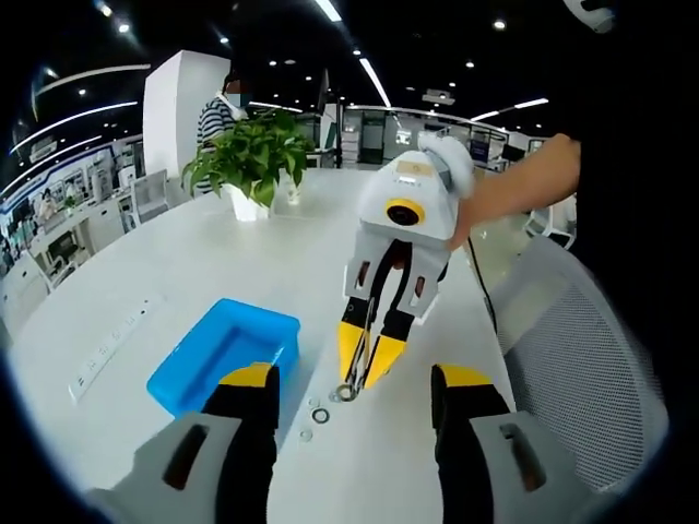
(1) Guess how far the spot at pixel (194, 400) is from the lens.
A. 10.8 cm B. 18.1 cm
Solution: B. 18.1 cm
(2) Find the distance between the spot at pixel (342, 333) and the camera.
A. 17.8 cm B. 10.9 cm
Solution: A. 17.8 cm
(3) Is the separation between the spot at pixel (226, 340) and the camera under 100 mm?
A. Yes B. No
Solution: B. No
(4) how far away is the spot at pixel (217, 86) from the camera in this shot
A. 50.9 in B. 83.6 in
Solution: B. 83.6 in
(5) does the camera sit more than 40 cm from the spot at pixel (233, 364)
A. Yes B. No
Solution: B. No
